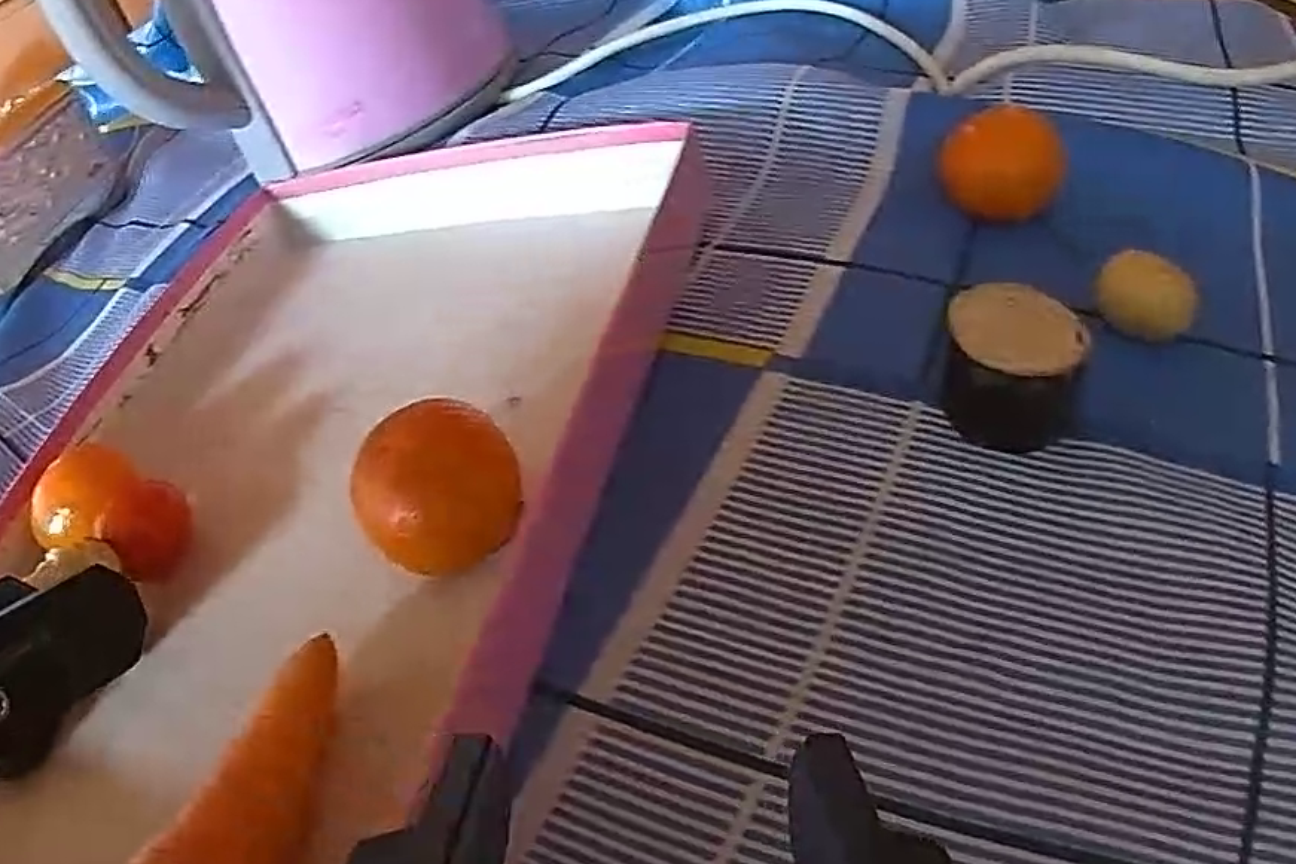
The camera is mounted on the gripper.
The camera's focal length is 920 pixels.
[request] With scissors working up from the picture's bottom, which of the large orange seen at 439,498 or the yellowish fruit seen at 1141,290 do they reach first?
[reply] the large orange
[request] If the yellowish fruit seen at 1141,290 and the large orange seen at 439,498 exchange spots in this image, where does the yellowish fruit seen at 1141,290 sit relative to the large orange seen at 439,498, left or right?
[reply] left
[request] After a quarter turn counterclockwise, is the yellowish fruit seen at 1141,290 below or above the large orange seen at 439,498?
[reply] above
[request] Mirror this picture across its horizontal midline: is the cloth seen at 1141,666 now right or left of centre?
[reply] right
